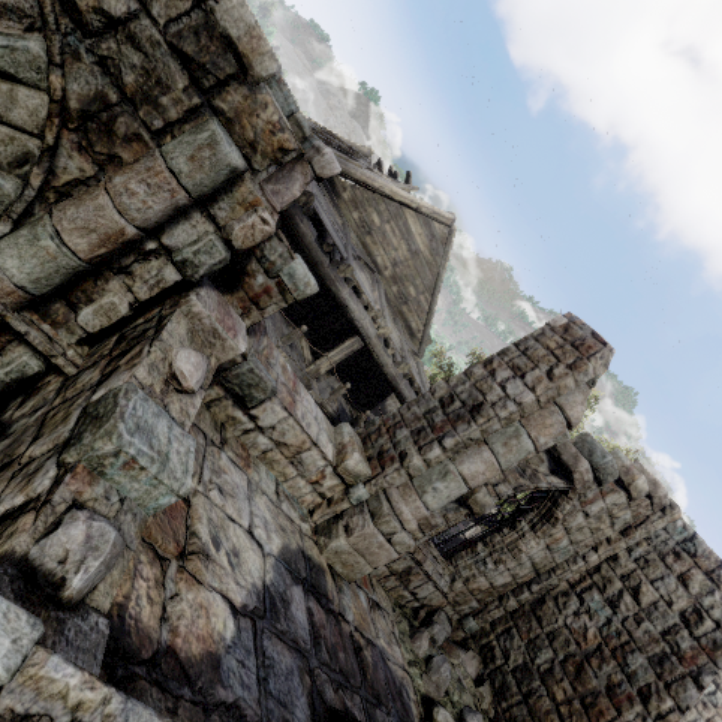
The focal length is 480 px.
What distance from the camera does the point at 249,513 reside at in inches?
236

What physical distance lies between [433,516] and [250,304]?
5315 mm

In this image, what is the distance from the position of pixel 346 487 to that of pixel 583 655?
20.2 ft

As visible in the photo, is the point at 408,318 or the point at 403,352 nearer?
the point at 403,352

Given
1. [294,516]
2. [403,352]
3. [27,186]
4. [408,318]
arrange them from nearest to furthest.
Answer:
[27,186] < [294,516] < [403,352] < [408,318]

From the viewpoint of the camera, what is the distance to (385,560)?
786cm

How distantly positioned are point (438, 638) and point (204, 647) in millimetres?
6819

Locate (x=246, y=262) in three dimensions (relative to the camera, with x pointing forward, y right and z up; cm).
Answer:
(522, -126, 109)

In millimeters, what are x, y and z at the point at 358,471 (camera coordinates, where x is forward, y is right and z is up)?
(7639, -27, -1694)

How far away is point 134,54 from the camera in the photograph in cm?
334

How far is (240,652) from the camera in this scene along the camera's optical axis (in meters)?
4.49

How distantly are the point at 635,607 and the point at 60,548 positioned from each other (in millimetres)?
10760

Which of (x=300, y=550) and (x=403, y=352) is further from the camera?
(x=403, y=352)

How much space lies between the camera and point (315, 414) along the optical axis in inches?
295

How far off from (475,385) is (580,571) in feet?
18.6

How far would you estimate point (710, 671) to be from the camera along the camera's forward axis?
8.71 metres

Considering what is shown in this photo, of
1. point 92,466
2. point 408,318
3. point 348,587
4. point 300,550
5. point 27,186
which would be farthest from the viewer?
point 408,318

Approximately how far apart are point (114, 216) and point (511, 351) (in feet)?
21.4

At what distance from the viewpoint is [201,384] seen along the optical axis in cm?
431

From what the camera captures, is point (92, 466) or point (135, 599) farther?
point (135, 599)

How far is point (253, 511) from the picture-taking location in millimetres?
6133

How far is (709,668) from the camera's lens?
8.74 m

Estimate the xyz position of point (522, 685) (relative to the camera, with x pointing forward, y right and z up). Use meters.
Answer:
(9.89, 3.17, -6.32)
